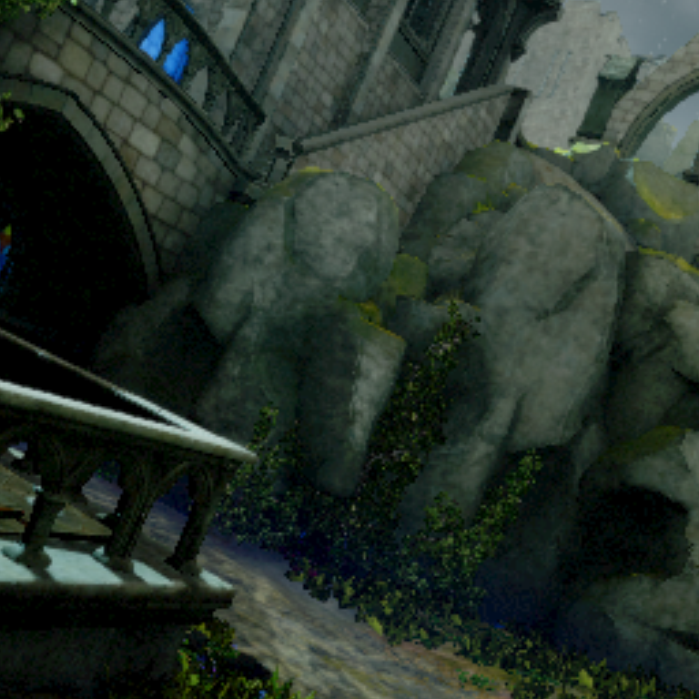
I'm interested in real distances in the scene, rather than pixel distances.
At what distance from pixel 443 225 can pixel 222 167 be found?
825 centimetres

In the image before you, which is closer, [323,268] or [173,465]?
[173,465]

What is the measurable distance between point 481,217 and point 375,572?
35.8 ft

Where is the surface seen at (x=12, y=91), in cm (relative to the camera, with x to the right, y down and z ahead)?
(-481, -367, 1256)

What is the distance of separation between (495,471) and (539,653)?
10.7 feet

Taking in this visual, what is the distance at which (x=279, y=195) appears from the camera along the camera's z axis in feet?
52.4

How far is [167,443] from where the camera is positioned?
5.36 meters

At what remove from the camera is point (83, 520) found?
611 centimetres

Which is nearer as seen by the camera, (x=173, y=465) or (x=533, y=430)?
(x=173, y=465)

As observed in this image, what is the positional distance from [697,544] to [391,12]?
1601cm

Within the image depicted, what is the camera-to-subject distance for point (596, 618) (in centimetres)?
1411

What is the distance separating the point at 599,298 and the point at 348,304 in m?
4.66

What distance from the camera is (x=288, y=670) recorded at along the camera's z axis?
8917 mm

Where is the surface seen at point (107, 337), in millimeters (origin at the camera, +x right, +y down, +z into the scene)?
(-4390, -207, 15880)

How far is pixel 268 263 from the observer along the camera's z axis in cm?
1563

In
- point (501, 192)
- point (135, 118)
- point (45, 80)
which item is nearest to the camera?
point (45, 80)

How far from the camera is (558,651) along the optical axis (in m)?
14.2

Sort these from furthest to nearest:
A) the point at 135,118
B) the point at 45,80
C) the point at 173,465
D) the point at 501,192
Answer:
the point at 501,192
the point at 135,118
the point at 45,80
the point at 173,465

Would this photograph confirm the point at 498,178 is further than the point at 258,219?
Yes

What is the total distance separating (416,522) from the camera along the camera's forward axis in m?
15.6

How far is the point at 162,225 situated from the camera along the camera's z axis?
1577cm

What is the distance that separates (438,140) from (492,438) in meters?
10.7

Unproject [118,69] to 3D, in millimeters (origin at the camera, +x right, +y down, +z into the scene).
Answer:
(-3666, -4435, 14028)
